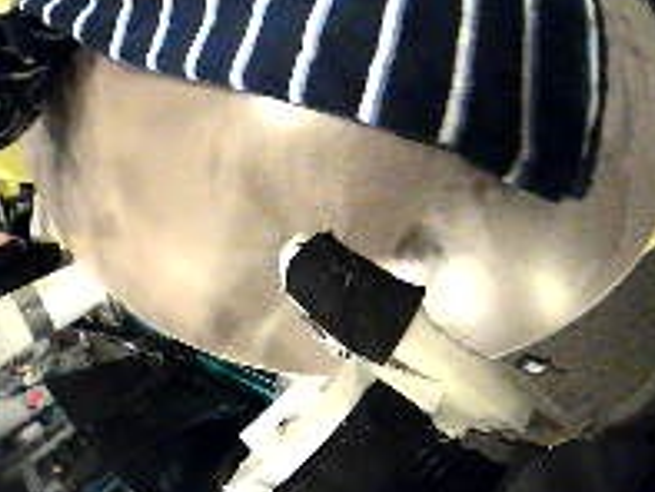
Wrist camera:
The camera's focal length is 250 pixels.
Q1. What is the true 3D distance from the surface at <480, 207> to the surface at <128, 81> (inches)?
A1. 8.4 in

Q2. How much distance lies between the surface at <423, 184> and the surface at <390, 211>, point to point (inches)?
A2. 0.7 in

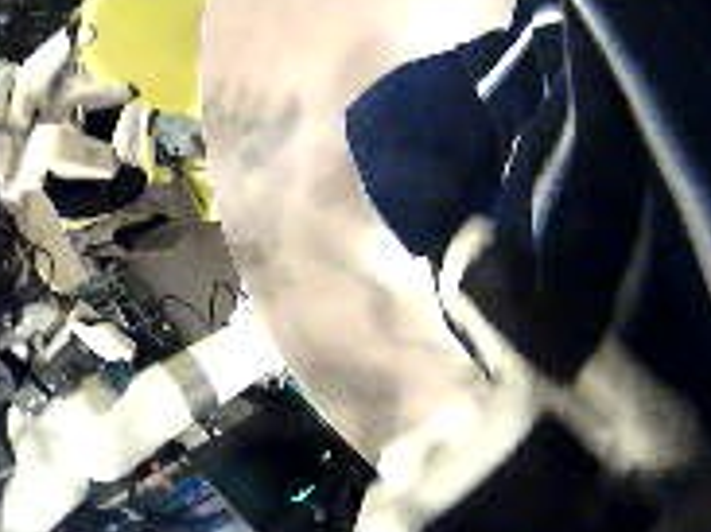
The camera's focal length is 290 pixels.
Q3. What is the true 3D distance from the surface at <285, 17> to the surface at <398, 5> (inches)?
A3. 3.9 in

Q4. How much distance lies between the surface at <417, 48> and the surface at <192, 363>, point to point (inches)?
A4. 16.1 in

